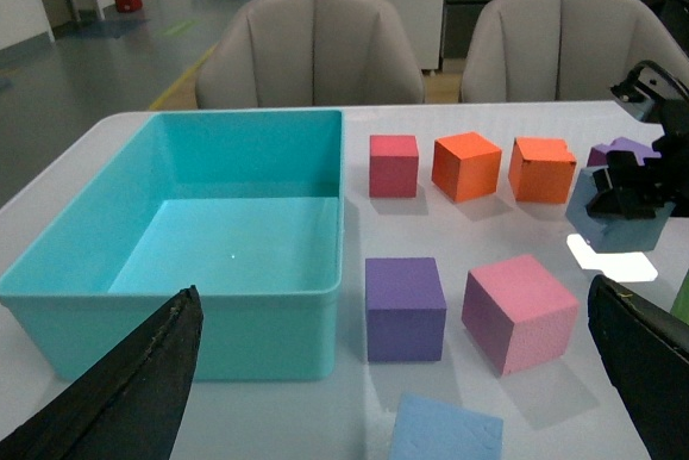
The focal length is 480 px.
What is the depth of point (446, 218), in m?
0.56
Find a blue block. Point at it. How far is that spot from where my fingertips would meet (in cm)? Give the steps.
Where the fingertips would meet: at (380, 280), depth ~ 10.2 cm
Blue block: at (432, 429), depth ~ 26.7 cm
Ahead = object depth - fingertip depth = 26.7 - 10.2 = 16.5 cm
Right of the fingertips ~ 4.4 cm
Down from the fingertips ~ 11.9 cm
Total distance = sqrt(ahead**2 + right**2 + down**2) = sqrt(16.5**2 + 4.4**2 + 11.9**2) = 20.8 cm
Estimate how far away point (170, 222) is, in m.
0.56
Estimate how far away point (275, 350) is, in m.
0.34
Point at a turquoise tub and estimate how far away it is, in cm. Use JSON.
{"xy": [221, 203], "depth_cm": 59.0}
